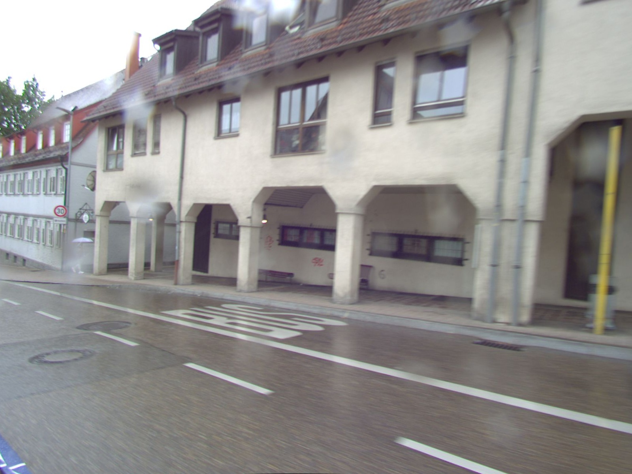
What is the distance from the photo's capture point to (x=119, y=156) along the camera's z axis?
17306 mm

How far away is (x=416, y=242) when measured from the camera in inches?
468

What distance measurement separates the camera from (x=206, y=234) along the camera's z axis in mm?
17889

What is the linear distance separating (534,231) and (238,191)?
8.08 meters

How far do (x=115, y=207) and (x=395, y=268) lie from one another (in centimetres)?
1393

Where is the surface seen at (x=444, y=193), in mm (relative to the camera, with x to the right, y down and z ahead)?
(3644, -1195, 11334)

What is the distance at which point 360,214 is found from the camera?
9.73m

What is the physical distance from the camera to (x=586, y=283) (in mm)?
9293

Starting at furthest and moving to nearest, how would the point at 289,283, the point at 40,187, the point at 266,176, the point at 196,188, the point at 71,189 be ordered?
the point at 40,187 → the point at 71,189 → the point at 289,283 → the point at 196,188 → the point at 266,176

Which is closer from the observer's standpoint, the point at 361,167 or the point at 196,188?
the point at 361,167

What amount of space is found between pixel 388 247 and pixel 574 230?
4878 mm

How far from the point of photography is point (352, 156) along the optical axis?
9709mm

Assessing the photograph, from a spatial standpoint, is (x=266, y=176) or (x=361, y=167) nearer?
(x=361, y=167)

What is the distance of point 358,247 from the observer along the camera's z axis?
9.86 metres

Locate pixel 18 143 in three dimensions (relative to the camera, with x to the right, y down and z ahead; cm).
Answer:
(-2248, -684, 2871)

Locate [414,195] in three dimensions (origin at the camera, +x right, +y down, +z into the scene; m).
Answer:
(2.92, -1.21, 11.88)

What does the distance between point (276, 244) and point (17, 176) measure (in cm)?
2249

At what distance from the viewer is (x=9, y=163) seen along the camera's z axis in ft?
91.2

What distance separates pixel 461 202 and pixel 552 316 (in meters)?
3.85

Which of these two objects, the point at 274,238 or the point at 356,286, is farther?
the point at 274,238

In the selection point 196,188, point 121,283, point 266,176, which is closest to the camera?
point 266,176

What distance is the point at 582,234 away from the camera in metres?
9.36

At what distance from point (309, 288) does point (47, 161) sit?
694 inches
